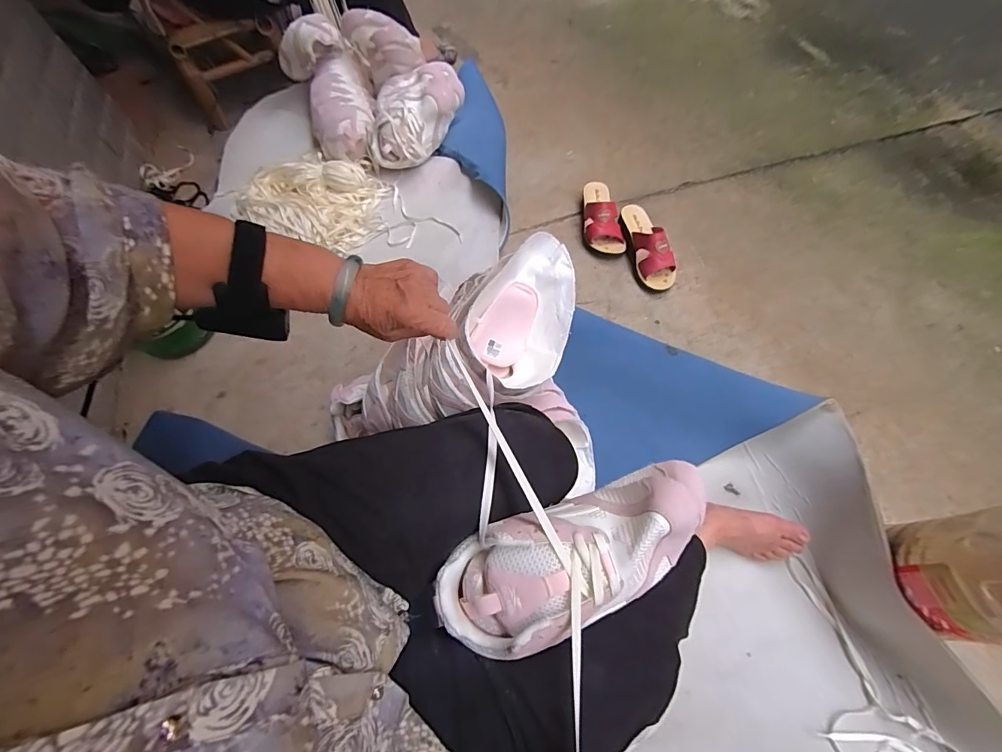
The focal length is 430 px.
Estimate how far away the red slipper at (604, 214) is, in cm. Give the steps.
Opposite edges: (591, 181), (609, 255)
True size parallel to the image plane ≈ 17.8 cm
Size in pixels = sqrt((609 - 591)^2 + (255 - 181)^2) = 76 px
Depth = focal length * true size / size in pixels = 430 * 17.8 / 76 = 100.7 cm
